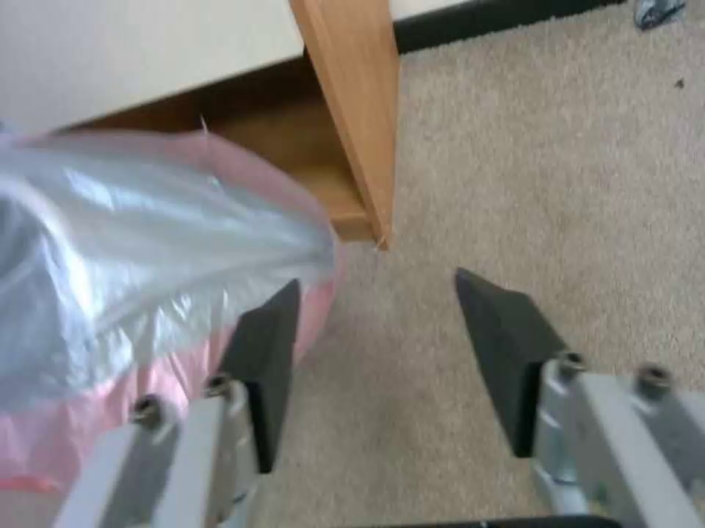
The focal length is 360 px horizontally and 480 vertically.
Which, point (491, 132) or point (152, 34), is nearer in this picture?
point (152, 34)

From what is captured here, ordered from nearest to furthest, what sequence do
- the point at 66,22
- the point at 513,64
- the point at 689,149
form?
the point at 66,22, the point at 689,149, the point at 513,64

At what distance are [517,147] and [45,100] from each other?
61.2 centimetres

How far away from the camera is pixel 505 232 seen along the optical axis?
0.488m

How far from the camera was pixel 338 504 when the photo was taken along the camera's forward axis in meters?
0.442

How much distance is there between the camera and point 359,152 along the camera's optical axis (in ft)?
1.415

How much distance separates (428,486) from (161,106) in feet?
2.105

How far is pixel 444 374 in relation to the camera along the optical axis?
1.468ft

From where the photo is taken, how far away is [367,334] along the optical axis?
0.496 metres

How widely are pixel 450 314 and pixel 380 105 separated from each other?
0.254 meters

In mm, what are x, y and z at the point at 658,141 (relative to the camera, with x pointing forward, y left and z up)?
(479, -415, 127)

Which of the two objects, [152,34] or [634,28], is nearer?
[152,34]

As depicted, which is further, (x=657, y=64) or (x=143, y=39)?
(x=657, y=64)

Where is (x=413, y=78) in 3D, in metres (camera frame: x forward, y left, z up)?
(0.648, -0.108, 0.257)

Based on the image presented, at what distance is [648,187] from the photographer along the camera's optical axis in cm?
46.0

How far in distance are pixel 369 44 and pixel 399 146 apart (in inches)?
5.34

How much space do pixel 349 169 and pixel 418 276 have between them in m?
0.155

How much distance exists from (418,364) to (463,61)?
418 mm

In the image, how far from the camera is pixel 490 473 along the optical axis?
0.402m

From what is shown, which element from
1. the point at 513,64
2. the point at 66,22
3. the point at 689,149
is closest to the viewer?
the point at 66,22

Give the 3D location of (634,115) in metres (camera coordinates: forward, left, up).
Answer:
(0.501, -0.399, 0.161)

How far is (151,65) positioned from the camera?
0.365m

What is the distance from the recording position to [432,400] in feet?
1.449
